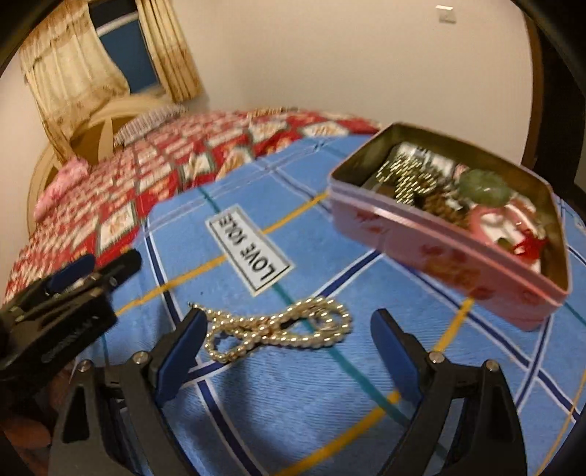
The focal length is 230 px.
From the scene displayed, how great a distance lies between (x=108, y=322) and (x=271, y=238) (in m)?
0.139

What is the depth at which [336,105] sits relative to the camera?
1286 millimetres

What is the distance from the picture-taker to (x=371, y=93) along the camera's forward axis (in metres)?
1.041

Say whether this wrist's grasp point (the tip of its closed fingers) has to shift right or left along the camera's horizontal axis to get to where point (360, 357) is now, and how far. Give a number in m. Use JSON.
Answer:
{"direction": "right", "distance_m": 0.041}

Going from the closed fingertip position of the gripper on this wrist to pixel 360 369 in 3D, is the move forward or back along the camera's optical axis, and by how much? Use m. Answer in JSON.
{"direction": "back", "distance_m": 0.023}

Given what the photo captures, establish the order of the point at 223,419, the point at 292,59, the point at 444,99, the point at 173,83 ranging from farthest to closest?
the point at 173,83 → the point at 292,59 → the point at 444,99 → the point at 223,419

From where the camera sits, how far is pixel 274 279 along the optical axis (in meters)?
0.160

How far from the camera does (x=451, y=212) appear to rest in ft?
0.466

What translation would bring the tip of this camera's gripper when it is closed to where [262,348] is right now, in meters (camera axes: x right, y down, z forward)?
(-0.015, 0.023, -0.002)

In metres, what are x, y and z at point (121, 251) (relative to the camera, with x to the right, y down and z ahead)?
(-0.226, 0.002, 0.248)

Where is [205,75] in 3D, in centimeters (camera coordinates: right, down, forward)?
(-78.6, -169.4, 158.8)

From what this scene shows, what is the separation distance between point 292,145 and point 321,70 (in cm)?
138.5

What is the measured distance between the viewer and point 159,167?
424mm

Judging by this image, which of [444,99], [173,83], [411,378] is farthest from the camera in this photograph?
[173,83]

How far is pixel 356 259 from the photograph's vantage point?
159 mm

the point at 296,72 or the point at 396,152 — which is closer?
the point at 396,152

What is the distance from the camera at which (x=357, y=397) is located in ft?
0.314

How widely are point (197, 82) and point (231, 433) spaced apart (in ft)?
7.788

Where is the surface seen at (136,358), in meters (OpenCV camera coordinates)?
(-0.056, 0.041, 0.064)

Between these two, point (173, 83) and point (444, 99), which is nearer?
point (444, 99)

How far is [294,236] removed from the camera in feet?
0.608

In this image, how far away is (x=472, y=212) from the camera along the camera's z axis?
0.145m

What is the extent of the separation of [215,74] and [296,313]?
7.915 ft

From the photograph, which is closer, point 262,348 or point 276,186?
point 262,348

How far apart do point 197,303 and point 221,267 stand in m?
0.036

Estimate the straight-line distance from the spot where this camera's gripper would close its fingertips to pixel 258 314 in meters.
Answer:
0.025

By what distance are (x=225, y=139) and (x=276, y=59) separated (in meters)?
1.534
